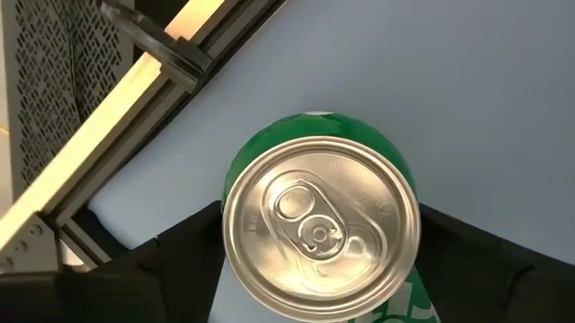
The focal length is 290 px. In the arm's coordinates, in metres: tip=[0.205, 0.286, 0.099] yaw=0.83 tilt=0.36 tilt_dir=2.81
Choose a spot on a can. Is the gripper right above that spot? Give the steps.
Can: at (321, 241)
Where the gripper would land: (317, 215)
Error right in the image ~ 0.003 m
Error up in the image ~ -0.003 m
Image right, in the arm's axes = (cos(yaw), sin(yaw)) = (cos(0.83), sin(0.83)) = (0.675, 0.738)
Image up, in the arm's axes = (-sin(yaw), cos(yaw)) = (-0.738, 0.675)
Move = error right * image right + error up * image up = 0.003 * (0.675, 0.738) + (-0.003) * (-0.738, 0.675) = (0.004, 0.000) m
Target = tip + move = (0.205, 0.286) + (0.004, 0.000) = (0.209, 0.286) m
Distance to move = sqrt(0.004**2 + 0.000**2) = 0.004 m
Lined up (within 0.02 m)? 0.004 < 0.02, so yes
